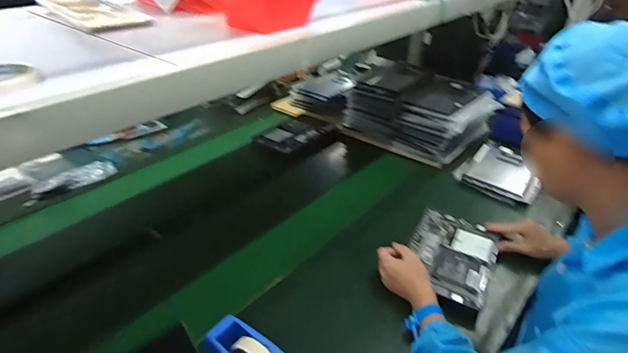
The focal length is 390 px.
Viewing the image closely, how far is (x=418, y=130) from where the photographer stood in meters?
1.19

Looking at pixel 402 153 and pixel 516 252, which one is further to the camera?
pixel 402 153

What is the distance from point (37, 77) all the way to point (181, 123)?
1.06 metres

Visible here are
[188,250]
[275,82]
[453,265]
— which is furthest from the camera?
[275,82]

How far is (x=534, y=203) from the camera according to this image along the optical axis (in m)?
1.05

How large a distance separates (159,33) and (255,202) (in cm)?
49.6

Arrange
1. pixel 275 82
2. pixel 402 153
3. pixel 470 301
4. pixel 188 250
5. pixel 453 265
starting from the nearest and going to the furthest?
pixel 470 301 < pixel 453 265 < pixel 188 250 < pixel 402 153 < pixel 275 82

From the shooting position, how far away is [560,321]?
0.53 m

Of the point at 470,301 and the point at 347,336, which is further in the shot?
the point at 347,336

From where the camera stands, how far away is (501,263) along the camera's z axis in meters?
0.89

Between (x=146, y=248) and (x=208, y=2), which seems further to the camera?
(x=146, y=248)

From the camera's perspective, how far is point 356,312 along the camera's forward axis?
94.8 cm

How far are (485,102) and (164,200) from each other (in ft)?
3.19

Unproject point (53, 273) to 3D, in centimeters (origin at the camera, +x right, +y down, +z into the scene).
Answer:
(-55.3, 20.5, 83.5)

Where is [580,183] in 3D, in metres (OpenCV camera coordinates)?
(0.412, 0.011, 0.609)

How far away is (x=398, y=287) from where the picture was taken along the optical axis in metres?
0.73

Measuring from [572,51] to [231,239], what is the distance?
794 millimetres

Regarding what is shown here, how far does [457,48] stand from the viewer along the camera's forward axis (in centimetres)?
155.9

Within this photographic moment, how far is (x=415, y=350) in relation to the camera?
0.64 meters

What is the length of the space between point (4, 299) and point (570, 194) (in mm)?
1058

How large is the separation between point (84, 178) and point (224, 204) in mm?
445

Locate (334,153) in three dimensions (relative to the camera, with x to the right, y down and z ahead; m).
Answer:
(0.068, -0.075, 1.303)

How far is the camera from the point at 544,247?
2.800 feet
